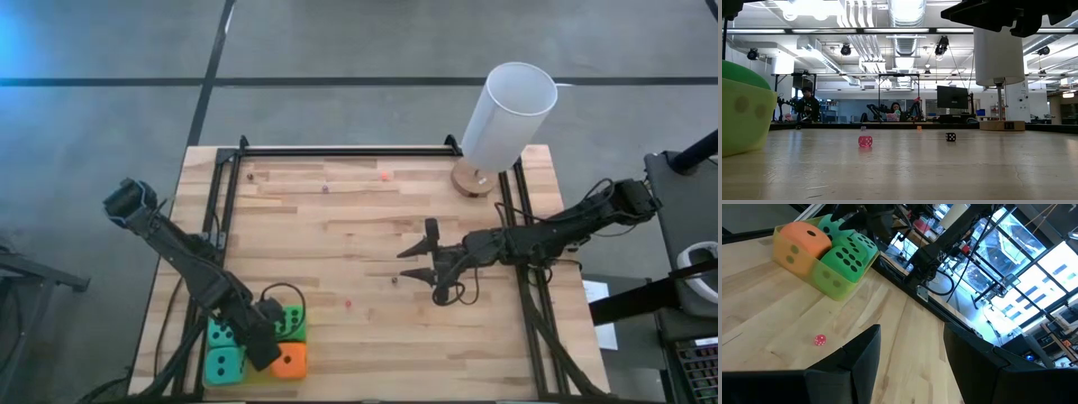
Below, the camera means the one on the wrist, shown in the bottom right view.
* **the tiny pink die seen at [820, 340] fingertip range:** 239 mm
